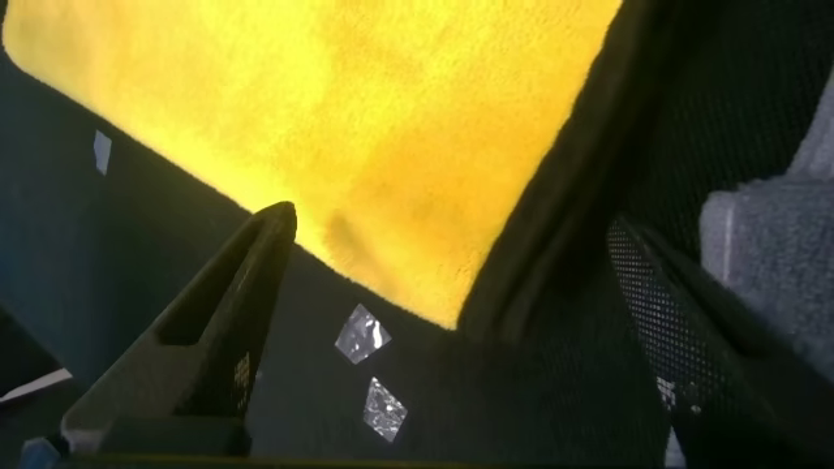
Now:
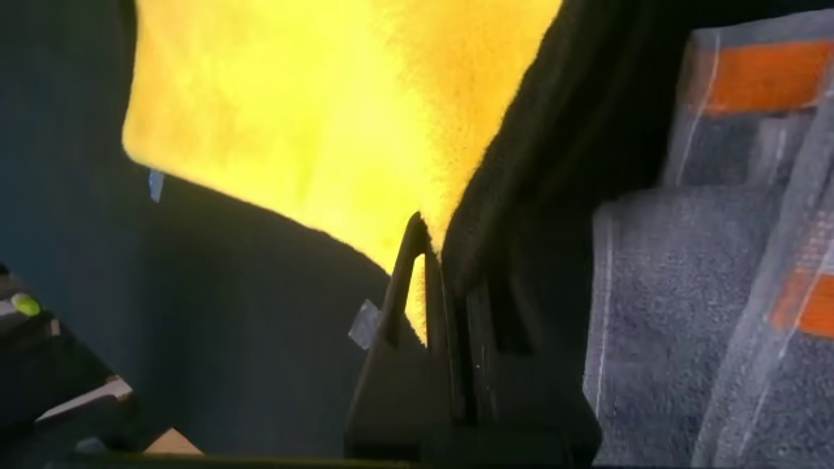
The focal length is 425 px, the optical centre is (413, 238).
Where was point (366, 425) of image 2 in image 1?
on the gripper
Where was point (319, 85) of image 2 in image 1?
[347, 35]
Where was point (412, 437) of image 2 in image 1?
on the gripper
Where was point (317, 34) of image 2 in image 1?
out of view
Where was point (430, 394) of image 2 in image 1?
on the gripper
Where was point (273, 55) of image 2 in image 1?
out of view
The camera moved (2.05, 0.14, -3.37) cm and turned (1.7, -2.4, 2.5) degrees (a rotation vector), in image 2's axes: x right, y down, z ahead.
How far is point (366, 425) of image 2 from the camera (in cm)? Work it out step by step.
Match in image 1: it moves with the camera, so can't triangulate
Depth ≈ 7.3 cm
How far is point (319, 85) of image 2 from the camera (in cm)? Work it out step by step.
Match in image 1: (347, 35)
Lens distortion: small
With the camera's turn undone = (347, 35) rotated by (-1.7, 2.4, -2.5) degrees = (358, 54)
Parallax in x = 358 - 319 = 39 px
Pixels from centre = 358 - 413 = -55 px
Depth = (focal length × move right - pixels from centre × move ahead) / parallax = (425 × 2.05 - (-55) × (-3.37)) / 39 = (871.25 - 185.35) / 39 = 685.9 / 39 = 17.6 cm
